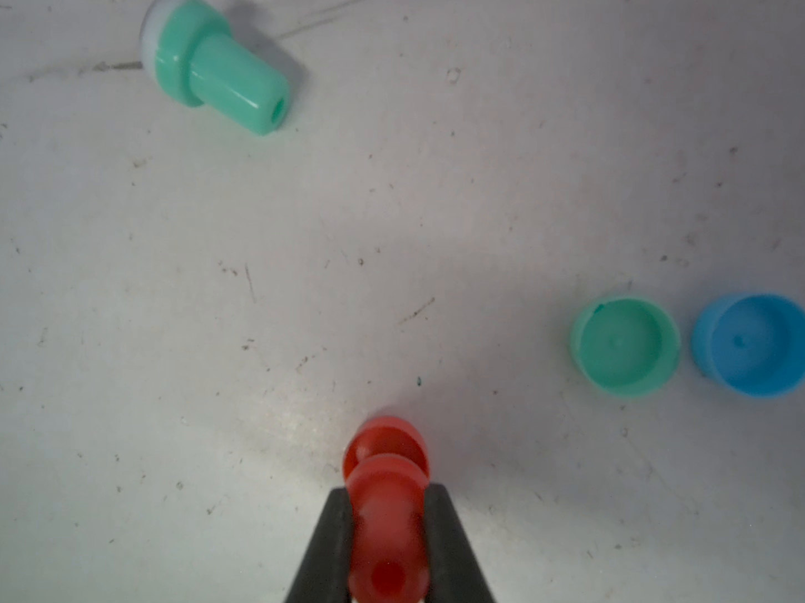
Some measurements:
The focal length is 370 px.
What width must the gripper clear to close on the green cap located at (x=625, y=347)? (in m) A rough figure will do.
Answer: 0.03 metres
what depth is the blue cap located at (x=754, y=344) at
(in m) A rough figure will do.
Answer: 0.10 metres
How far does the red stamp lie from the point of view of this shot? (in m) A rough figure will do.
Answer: 0.07 metres
